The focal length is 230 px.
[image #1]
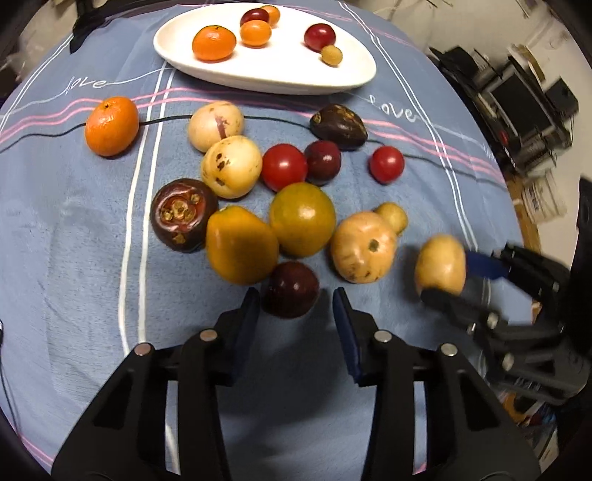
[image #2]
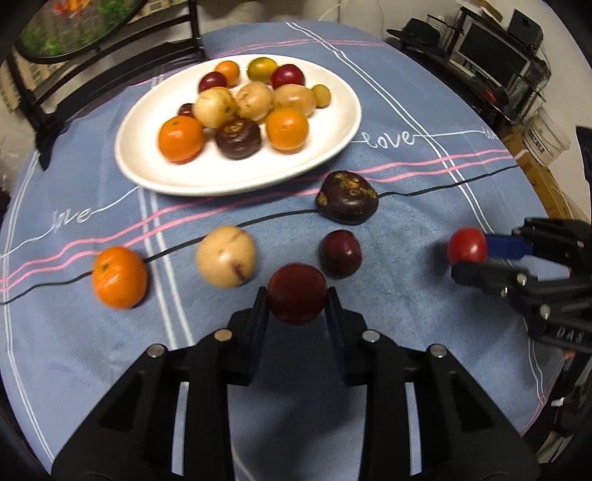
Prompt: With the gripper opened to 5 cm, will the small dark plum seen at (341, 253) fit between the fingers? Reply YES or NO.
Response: YES

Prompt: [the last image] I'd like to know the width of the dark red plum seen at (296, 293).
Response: About 2.9 cm, judging by the image.

